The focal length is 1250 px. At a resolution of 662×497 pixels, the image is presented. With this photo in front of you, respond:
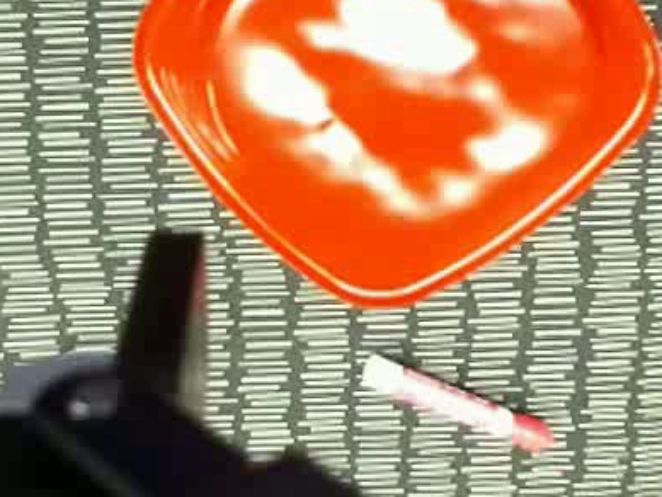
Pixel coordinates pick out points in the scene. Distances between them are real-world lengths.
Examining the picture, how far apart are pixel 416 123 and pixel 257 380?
190 mm

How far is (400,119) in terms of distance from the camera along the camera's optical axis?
27.04 inches

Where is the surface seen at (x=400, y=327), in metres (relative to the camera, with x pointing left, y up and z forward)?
(-0.041, -0.046, 0.755)

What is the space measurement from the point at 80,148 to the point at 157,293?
57.7 centimetres

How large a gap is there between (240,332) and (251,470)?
2.146ft

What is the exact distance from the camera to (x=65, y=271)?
0.730 metres

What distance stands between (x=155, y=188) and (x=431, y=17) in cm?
18.4

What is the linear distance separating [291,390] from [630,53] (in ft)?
0.929

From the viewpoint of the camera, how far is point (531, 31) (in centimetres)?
66.9

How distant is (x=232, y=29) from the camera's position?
0.660 meters

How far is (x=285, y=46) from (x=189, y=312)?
542 mm

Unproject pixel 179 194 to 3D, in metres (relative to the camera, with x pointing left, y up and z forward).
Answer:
(0.087, 0.031, 0.713)

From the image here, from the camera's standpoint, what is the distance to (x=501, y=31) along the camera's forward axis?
0.668 meters

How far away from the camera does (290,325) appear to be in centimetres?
75.0

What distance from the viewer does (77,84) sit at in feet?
2.240

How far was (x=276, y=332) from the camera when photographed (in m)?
0.752

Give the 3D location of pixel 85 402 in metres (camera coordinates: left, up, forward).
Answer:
(0.022, -0.014, 0.115)

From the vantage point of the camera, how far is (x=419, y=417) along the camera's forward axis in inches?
30.72
